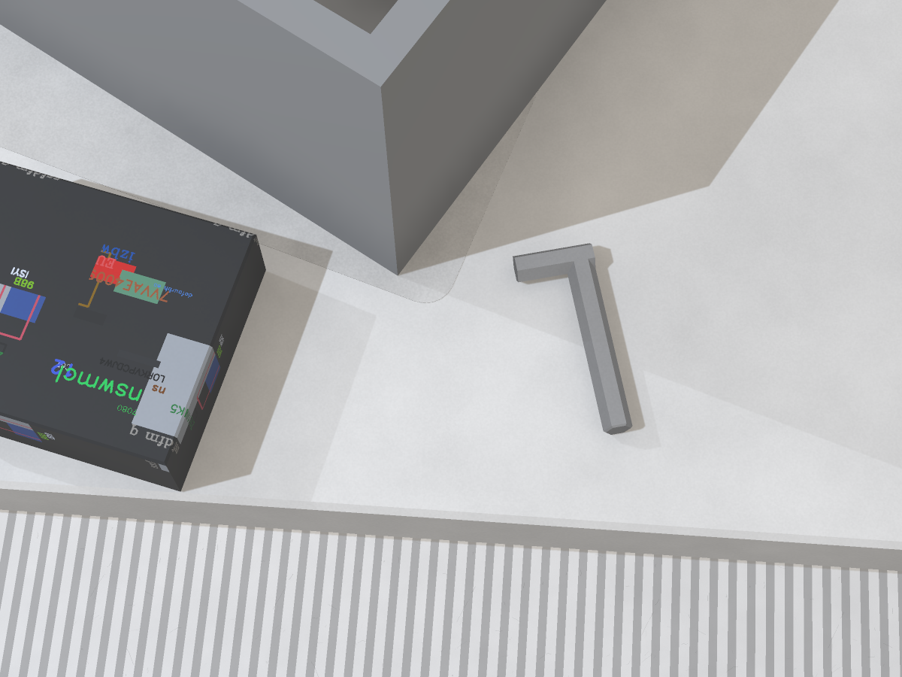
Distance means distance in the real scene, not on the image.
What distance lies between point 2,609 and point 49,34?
3.273 ft

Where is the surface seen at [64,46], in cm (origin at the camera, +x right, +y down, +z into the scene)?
(-12.7, -9.6, 54.7)

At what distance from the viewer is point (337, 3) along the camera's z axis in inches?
22.34

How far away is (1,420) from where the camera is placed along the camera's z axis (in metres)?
0.494

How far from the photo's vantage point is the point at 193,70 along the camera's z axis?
1.617 ft

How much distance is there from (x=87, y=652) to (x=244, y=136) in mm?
1012

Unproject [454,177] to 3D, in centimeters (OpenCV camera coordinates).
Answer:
(0.1, -5.1, 52.8)

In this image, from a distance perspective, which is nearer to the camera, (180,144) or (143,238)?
(143,238)

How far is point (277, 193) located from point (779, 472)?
181 millimetres

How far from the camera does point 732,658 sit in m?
1.431

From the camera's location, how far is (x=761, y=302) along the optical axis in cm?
53.0

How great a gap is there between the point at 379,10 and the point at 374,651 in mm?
949

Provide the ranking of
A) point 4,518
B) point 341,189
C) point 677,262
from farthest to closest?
point 4,518
point 677,262
point 341,189

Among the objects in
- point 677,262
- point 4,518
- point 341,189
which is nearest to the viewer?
point 341,189

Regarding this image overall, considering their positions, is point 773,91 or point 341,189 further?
point 773,91

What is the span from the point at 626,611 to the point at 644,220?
951mm

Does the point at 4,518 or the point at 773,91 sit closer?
the point at 773,91

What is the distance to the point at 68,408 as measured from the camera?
488mm

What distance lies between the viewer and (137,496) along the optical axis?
1.673ft

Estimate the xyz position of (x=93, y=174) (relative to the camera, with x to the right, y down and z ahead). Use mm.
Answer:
(-117, -54, 548)

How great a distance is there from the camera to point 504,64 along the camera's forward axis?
0.507 metres

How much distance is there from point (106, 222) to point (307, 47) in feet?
0.371

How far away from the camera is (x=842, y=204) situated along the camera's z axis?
1.779 ft
